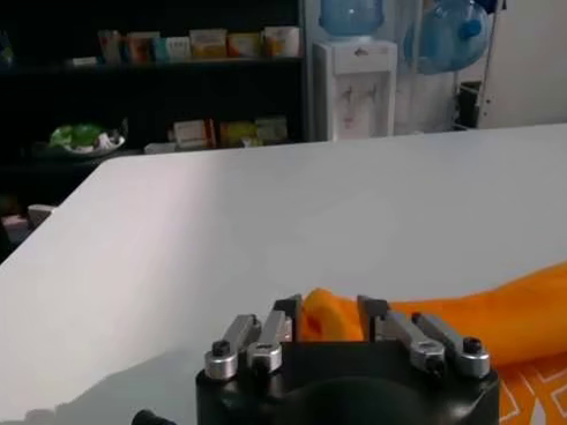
> camera to the spot at (409,177) distance pls
Measure in cm.
51.8 cm
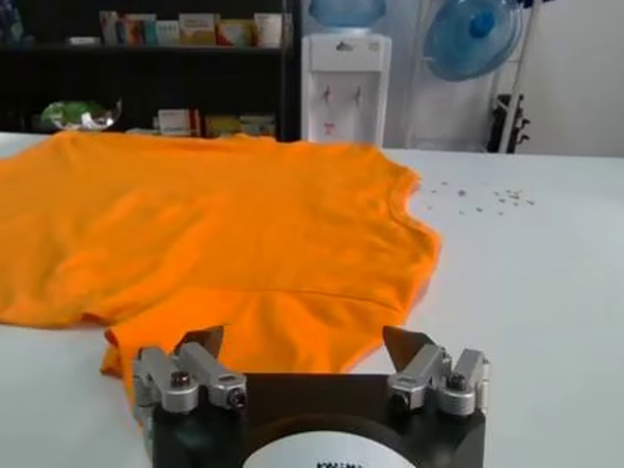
> camera to the spot at (1,99) distance pls
Measure in cm.
192.7 cm
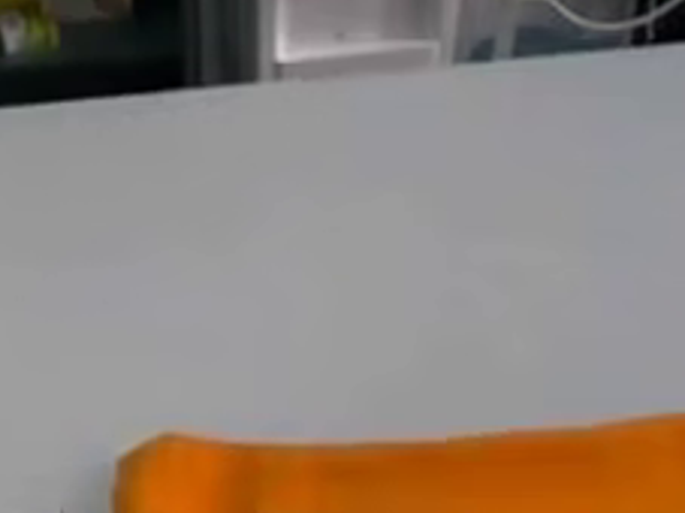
> camera to the spot at (167,276) distance pls
Measure in cm.
32.5 cm
